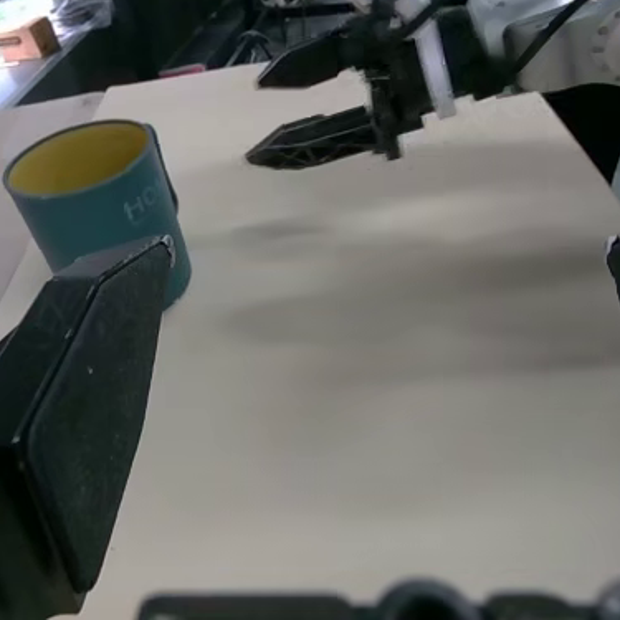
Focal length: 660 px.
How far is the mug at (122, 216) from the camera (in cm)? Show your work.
Actual size ≈ 7.5 cm
Edges: (36, 243), (175, 200)
Size in the image = sqrt((175 - 36)^2 + (243 - 200)^2) = 145 px
Distance from the camera = focal length * actual size / size in the image = 660 * 7.5 / 145 = 34.1 cm
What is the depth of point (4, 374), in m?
0.065
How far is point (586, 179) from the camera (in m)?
0.425
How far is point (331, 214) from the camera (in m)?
0.425
